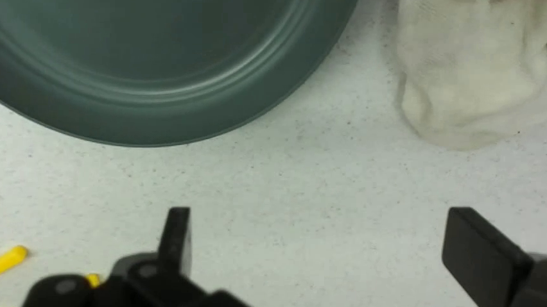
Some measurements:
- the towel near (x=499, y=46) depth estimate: 33.3 cm
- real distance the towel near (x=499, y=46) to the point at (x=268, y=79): 15.6 cm
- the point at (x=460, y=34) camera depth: 32.5 cm
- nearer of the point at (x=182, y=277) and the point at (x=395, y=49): the point at (x=182, y=277)
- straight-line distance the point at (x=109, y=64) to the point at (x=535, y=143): 33.6 cm
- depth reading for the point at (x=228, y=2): 28.7 cm
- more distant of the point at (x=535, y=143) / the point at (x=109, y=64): the point at (x=535, y=143)
